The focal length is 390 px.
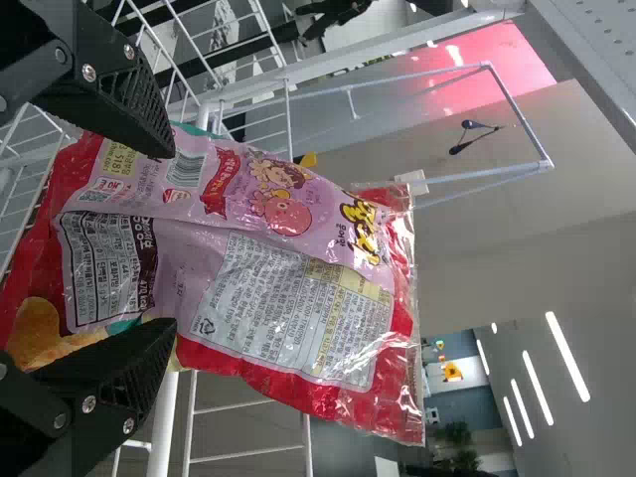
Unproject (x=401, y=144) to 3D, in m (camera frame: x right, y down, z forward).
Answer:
(0.340, -0.393, 1.676)

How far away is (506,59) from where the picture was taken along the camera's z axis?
1792 mm

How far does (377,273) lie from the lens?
219 millimetres

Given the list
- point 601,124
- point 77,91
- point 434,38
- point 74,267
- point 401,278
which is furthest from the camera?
point 601,124

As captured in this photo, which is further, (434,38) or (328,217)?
(434,38)

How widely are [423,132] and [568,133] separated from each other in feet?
1.760

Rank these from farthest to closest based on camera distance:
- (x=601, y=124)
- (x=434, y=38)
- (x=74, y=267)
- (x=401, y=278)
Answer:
(x=601, y=124) → (x=434, y=38) → (x=401, y=278) → (x=74, y=267)

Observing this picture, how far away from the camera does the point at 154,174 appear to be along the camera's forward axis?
0.660 ft

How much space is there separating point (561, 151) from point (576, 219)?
290mm

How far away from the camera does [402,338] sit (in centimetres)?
22.4

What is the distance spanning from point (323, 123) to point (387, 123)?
295 millimetres

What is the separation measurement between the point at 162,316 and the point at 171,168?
0.078 m

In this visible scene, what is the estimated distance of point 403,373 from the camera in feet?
0.709

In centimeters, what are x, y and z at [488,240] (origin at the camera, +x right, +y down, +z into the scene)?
(56.4, 1.7, 132.9)

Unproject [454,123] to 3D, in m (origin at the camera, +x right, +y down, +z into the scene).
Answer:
(0.553, -0.472, 1.634)

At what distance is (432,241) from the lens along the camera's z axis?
139.4 centimetres

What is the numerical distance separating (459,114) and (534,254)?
669 millimetres

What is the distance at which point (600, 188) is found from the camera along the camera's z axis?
1291 millimetres

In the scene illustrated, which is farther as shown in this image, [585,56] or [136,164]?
[585,56]

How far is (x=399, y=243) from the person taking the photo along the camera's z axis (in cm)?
25.7

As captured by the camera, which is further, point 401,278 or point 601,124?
point 601,124

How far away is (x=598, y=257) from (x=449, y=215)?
1.891 feet

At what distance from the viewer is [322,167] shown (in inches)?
69.43
